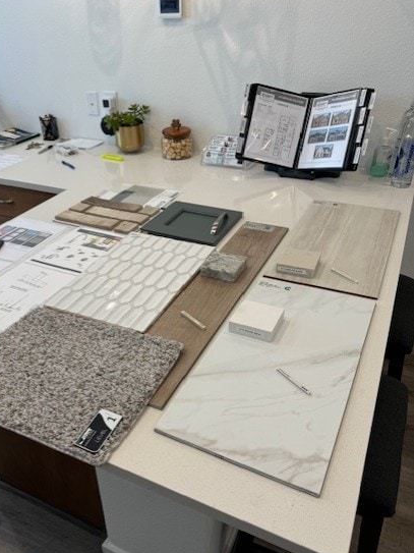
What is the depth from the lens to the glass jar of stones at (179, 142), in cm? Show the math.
Edges: (177, 119), (177, 160)
Real size across the view ≈ 17.4 cm
Size in the image = 160 - 119 = 41 px
Focal length ≈ 450 px
Depth = focal length * real size / size in the image = 450 * 17.4 / 41 = 191.0 cm
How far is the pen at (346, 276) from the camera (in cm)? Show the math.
Edges: (330, 268), (358, 283)
Real size across the view ≈ 7.3 cm
Size in the image = sqrt((358 - 330)^2 + (283 - 268)^2) = 32 px
Depth = focal length * real size / size in the image = 450 * 7.3 / 32 = 102.7 cm
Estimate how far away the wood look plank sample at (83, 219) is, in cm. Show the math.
Edges: (58, 214), (115, 226)
Real size across the view ≈ 17.8 cm
Size in the image = sqrt((115 - 58)^2 + (226 - 214)^2) = 58 px
Depth = focal length * real size / size in the image = 450 * 17.8 / 58 = 138.1 cm
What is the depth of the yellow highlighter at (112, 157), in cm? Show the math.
Edges: (101, 156), (123, 159)
Real size across the view ≈ 9.7 cm
Size in the image = sqrt((123 - 101)^2 + (159 - 156)^2) = 22 px
Depth = focal length * real size / size in the image = 450 * 9.7 / 22 = 198.4 cm
